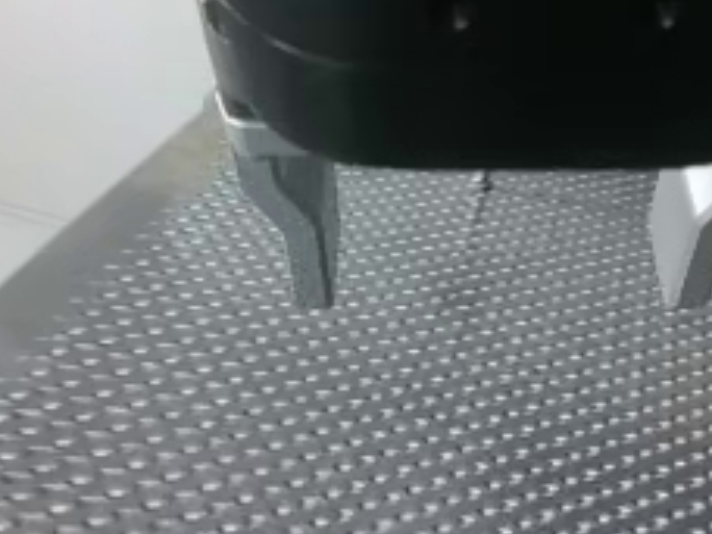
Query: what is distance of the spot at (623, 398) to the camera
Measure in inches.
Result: 23.1 in.
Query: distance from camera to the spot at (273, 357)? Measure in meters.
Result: 0.584 m.
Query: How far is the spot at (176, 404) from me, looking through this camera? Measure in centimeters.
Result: 54.5 cm.
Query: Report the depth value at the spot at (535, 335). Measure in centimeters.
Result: 62.9 cm.
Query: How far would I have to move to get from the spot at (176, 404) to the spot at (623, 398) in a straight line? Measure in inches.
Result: 10.7 in.
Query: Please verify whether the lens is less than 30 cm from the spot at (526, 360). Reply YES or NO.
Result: NO.
